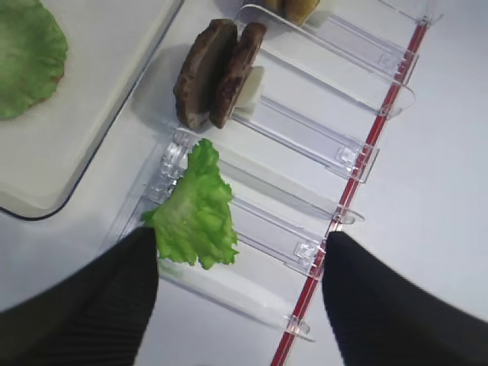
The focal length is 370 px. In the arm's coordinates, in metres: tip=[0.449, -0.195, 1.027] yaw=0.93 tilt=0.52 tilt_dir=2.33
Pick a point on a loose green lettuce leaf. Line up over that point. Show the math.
Loose green lettuce leaf: at (194, 213)
Going straight down, the gripper lands at: (224, 234)
Error right in the picture ≈ -0.021 m
Error up in the picture ≈ 0.014 m
Picture right, in the arm's axes = (cos(yaw), sin(yaw)) = (cos(0.93), sin(0.93)) = (0.598, 0.802)
Picture up, in the arm's axes = (-sin(yaw), cos(yaw)) = (-0.802, 0.598)
Move = error right * picture right + error up * picture up = -0.021 * (0.598, 0.802) + 0.014 * (-0.802, 0.598) = (-0.024, -0.008) m
Target = tip + move = (0.449, -0.195) + (-0.024, -0.008) = (0.425, -0.203) m
Distance to move = sqrt((-0.024)^2 + (-0.008)^2) = 0.025 m
Already lined up (within 0.02 m)? 0.025 >= 0.02, so no
